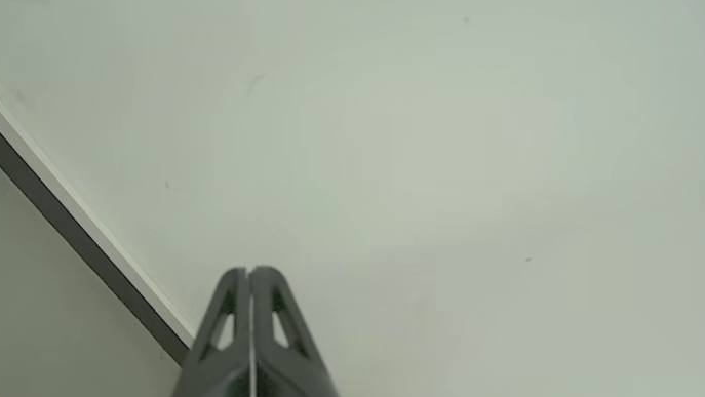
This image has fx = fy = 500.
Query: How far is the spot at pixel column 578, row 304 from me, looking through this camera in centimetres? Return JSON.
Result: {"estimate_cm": 84}
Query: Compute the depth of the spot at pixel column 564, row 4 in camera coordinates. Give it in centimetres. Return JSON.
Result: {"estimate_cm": 60}
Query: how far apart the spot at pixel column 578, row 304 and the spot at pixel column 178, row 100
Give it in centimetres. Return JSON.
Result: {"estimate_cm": 66}
